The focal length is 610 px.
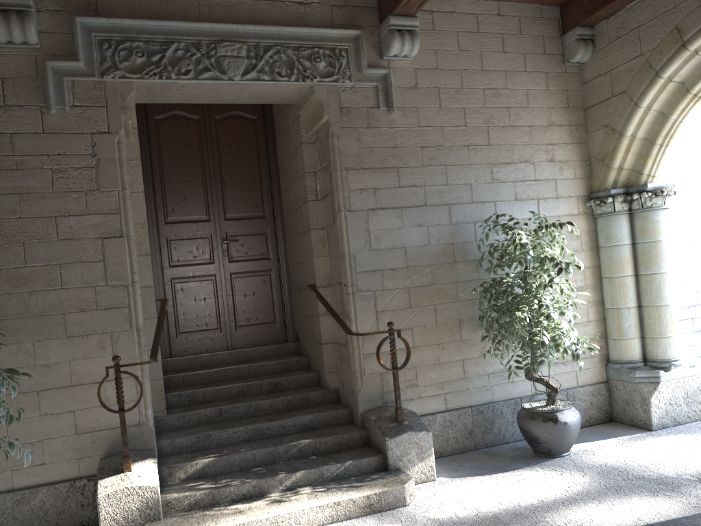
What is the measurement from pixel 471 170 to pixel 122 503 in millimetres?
3031

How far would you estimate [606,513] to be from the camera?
2.95 meters

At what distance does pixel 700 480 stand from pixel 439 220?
7.13ft

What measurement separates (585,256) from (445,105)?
1.56 metres

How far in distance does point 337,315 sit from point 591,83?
259cm

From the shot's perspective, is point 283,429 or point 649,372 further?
point 649,372

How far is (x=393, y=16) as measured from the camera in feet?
12.8

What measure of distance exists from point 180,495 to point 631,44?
4052 mm

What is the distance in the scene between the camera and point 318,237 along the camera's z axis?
14.1 feet

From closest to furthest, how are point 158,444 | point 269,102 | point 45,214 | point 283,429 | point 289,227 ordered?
point 45,214 < point 158,444 < point 283,429 < point 269,102 < point 289,227

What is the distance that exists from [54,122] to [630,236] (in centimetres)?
390

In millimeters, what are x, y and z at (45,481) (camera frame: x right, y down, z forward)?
(-1683, 1047, 3346)

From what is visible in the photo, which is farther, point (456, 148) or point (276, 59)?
point (456, 148)

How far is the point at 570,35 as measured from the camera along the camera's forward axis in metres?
4.46

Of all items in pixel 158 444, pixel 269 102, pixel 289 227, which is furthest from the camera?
pixel 289 227

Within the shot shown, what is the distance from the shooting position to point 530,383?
4395 mm

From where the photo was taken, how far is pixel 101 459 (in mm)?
3433

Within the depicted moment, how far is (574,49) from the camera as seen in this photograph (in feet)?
14.6

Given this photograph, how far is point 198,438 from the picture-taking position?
374 centimetres

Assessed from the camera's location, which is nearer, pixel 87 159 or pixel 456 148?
pixel 87 159

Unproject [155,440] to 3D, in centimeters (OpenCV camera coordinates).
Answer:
(-114, 87, 355)

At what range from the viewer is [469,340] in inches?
167

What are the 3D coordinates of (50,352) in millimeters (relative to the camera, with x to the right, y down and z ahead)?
(-1667, 339, 3368)
